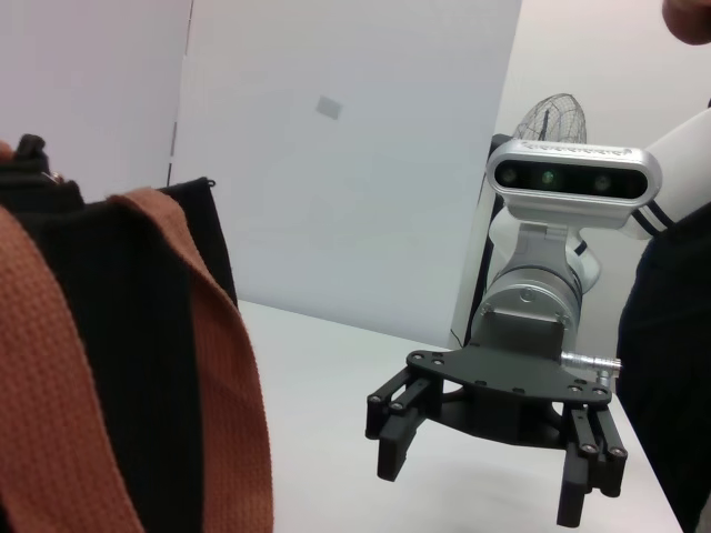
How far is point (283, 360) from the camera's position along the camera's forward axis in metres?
0.66

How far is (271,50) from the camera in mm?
779

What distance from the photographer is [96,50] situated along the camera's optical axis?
64.2cm

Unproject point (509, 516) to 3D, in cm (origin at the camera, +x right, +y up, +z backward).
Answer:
(10.6, -16.3, -44.9)

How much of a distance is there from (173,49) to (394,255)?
1.142ft

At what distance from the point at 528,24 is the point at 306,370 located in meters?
1.84

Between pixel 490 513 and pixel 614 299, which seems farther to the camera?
pixel 614 299

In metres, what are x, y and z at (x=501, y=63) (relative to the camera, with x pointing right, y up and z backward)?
(0.171, 0.229, -0.758)

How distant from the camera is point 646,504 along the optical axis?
51.4 cm

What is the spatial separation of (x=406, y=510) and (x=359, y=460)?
0.06 metres

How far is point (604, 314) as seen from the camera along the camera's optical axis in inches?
77.00

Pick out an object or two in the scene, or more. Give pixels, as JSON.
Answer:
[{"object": "fan", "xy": [550, 117]}, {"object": "dark-clothed person", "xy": [672, 334]}, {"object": "bag", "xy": [123, 322]}]

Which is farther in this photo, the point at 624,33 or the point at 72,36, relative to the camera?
the point at 624,33

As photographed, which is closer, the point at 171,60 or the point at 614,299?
the point at 171,60

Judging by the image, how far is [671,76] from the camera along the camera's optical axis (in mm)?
2162

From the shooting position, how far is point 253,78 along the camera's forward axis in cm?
78.7

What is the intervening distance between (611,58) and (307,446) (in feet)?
6.67

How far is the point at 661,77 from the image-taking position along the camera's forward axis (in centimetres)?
216.3
